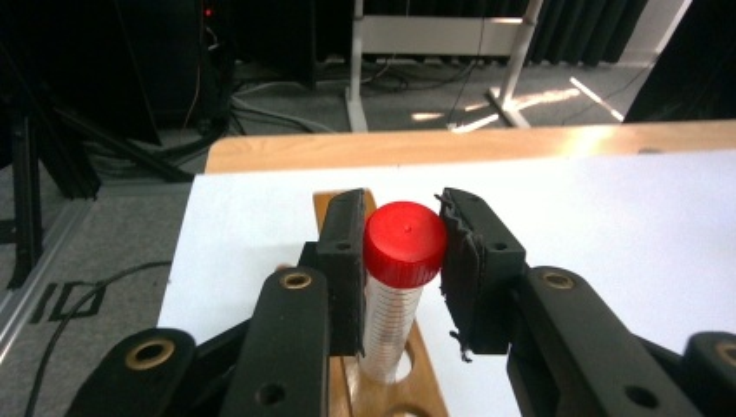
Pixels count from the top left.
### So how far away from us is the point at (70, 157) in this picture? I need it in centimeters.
110.8 cm

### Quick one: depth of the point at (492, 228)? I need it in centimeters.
8.0 cm

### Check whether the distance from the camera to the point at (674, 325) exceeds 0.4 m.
no

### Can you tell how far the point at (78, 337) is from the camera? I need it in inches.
34.5 in

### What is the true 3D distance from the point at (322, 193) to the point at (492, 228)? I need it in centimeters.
15.1 cm

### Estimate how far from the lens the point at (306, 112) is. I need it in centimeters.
170.3 cm

